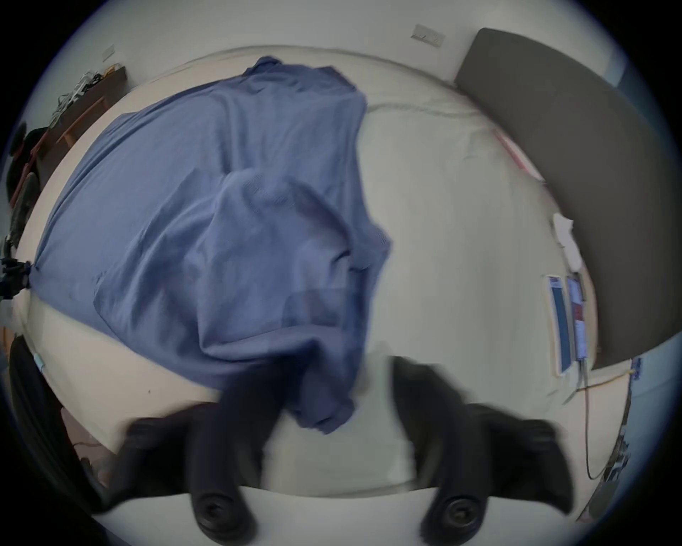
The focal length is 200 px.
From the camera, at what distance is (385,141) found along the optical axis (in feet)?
0.733

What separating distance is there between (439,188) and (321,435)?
0.264 m

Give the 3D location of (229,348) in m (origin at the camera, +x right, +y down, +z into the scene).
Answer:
(-0.073, 0.049, 0.113)

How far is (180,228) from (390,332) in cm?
18.6

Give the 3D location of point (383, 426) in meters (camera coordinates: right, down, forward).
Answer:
(0.030, 0.108, 0.113)

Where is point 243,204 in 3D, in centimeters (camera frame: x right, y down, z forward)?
(-8.0, -5.6, 14.5)

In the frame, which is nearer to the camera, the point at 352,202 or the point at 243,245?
the point at 243,245

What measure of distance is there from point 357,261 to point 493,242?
176 millimetres

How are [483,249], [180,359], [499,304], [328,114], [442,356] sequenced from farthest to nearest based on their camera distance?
[328,114] → [483,249] → [499,304] → [442,356] → [180,359]

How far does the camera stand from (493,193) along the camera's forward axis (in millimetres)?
237

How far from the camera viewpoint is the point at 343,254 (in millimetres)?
149

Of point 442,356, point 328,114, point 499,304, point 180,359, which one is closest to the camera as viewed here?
point 180,359

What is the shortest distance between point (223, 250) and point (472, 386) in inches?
9.04

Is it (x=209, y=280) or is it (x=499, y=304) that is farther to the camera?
(x=499, y=304)

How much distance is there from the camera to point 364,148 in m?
0.208

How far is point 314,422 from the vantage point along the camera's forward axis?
0.103 metres

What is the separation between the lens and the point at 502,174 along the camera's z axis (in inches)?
11.08

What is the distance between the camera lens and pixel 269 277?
140 millimetres

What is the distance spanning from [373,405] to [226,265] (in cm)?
14.4

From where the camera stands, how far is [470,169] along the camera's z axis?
24.7cm

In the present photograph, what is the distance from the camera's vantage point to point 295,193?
15.7 centimetres

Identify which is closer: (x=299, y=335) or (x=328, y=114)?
(x=299, y=335)

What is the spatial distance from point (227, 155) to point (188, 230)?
99mm
